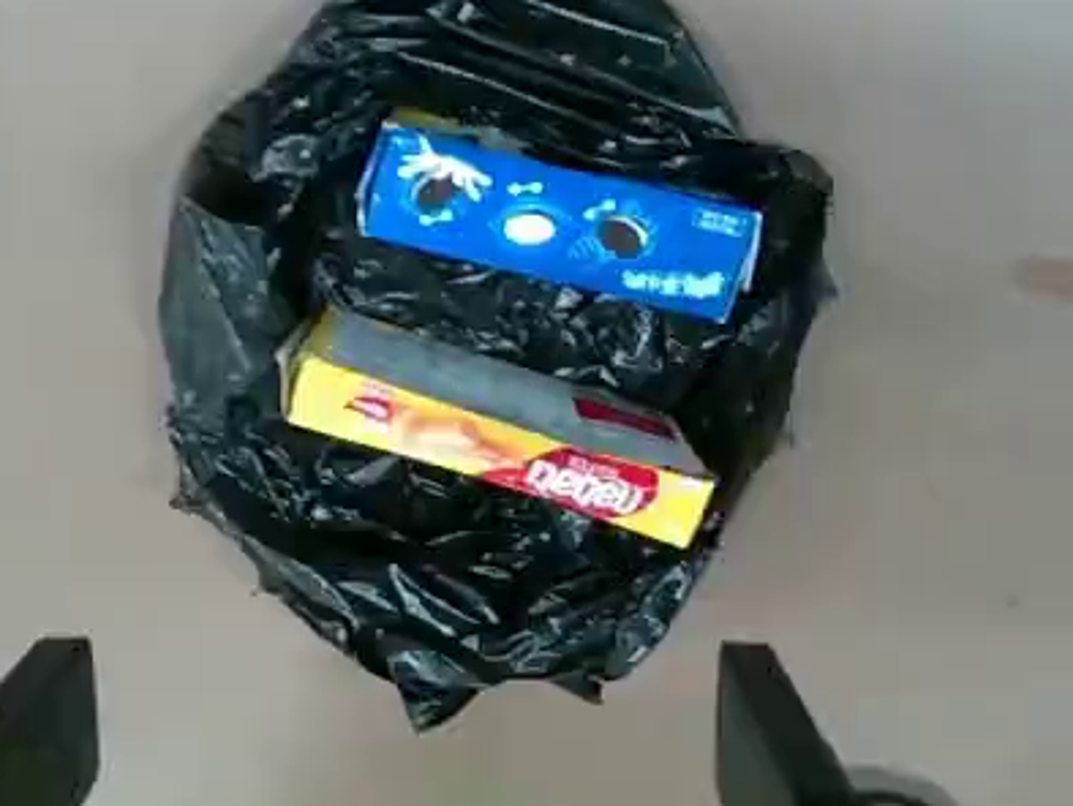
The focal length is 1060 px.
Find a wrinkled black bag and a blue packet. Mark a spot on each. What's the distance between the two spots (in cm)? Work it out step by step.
Wrinkled black bag: pixel (458, 586), depth ≈ 56.9 cm
Blue packet: pixel (447, 194), depth ≈ 46.9 cm
Difference in the image plane ≈ 19.9 cm
Depth difference = 56.9 - 46.9 = 10.0 cm
Straight-line distance = sqrt(difference in the image plane^2 + depth difference^2) = sqrt(19.9^2 + 10.0^2) = 22.3 cm
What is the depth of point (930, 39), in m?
0.512
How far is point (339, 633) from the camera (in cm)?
56.2
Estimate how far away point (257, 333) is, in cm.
49.6
